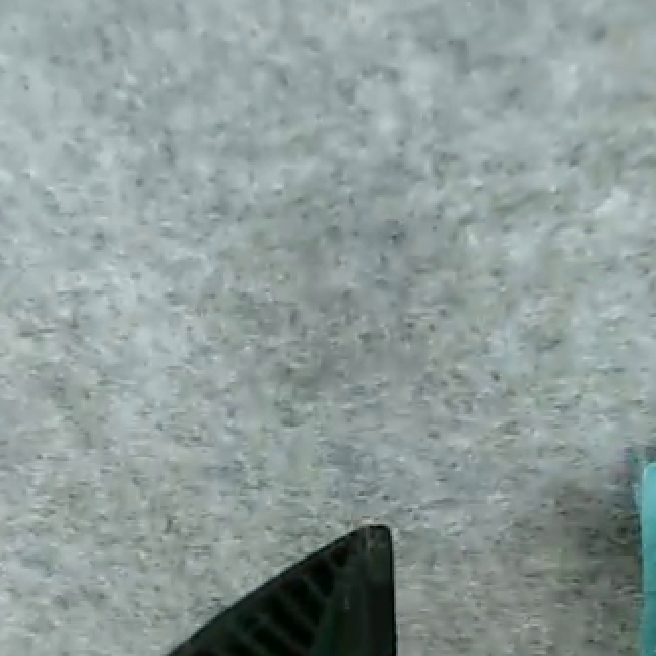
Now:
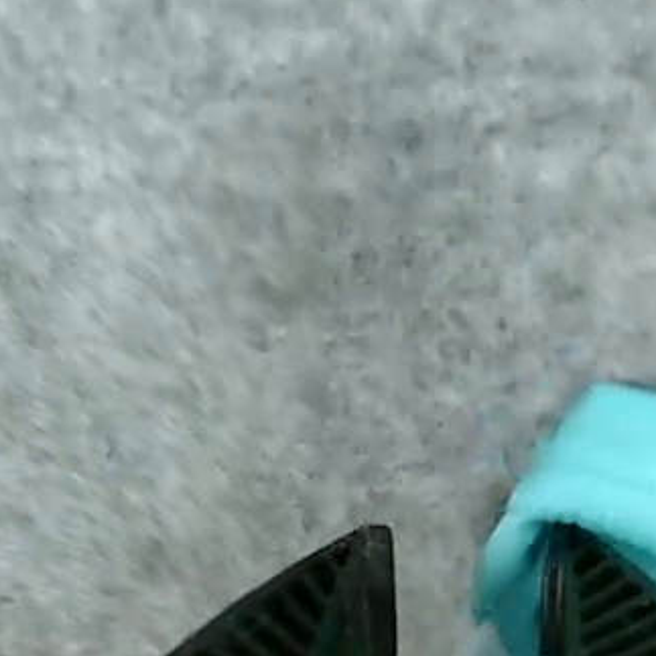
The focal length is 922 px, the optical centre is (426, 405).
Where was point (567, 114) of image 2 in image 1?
[525, 202]
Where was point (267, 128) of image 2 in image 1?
[272, 243]
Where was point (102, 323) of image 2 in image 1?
[150, 420]
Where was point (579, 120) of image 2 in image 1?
[536, 206]
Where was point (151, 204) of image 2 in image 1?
[182, 316]
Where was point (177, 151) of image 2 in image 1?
[200, 270]
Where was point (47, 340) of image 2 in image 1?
[102, 440]
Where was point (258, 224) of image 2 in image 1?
[277, 321]
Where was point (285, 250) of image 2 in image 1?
[301, 339]
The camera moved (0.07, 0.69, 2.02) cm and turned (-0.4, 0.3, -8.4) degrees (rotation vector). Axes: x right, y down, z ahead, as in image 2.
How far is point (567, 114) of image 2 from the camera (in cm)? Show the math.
Same point in image 1: (525, 202)
Lens distortion: small
Corrected for the turn = (525, 202) rotated by (0.4, -0.3, 8.4) degrees = (549, 212)
Disparity in y = 212 − 114 = 98 px
Pixels from centre = 212 − 405 = -193 px
Depth = (focal length × move down − pixels from centre × move ahead) ÷ disparity = (922 × 0.69 − (-193) × 2.02) ÷ 98 = (636.18 − (-389.86)) ÷ 98 = 1026.04 ÷ 98 = 10.5 cm
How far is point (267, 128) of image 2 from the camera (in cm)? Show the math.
Same point in image 1: (272, 243)
Lens distortion: small
Corrected for the turn = (272, 243) rotated by (0.4, -0.3, 8.4) degrees = (293, 215)
Disparity in y = 215 − 128 = 87 px
Pixels from centre = 215 − 405 = -190 px
Depth = (focal length × move down − pixels from centre × move ahead) ÷ disparity = (922 × 0.69 − (-190) × 2.02) ÷ 87 = (636.18 − (-383.8)) ÷ 87 = 1019.98 ÷ 87 = 11.7 cm
